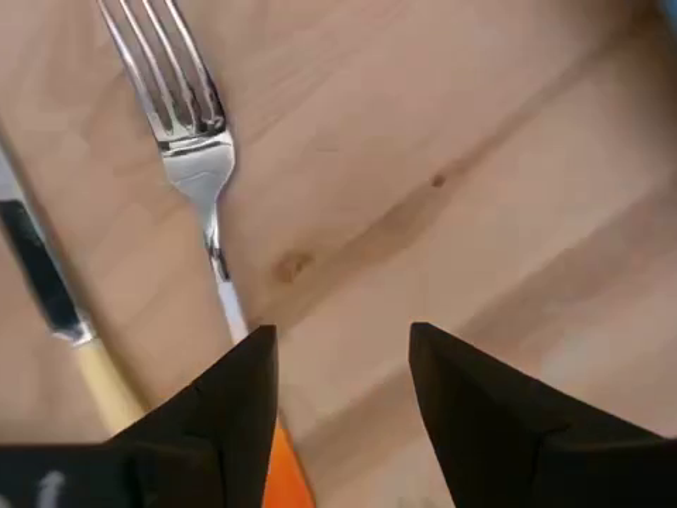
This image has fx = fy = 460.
Aim at the fork at pixel x=195, y=141 image vertical direction: Up.
the knife at pixel x=21, y=243 forward separation from the fingertips along the tool axis: 3 inches.
wrist-cam end effector alignment to the knife at pixel x=21, y=243: Left 5 inches; up 0 inches.
forward distance from the fingertips along the tool axis to the fork at pixel x=195, y=141: 3 inches.
lateral correction for the fork at pixel x=195, y=141: Left.
